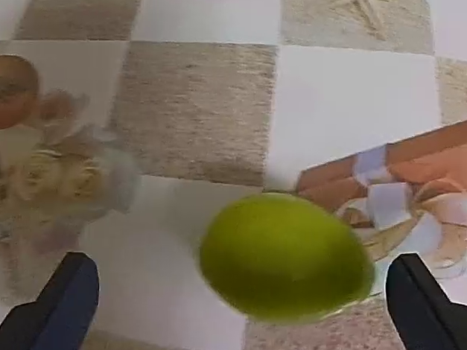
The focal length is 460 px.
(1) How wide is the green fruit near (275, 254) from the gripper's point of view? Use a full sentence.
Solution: The width across the green fruit near (275, 254) works out to 4.3 centimeters.
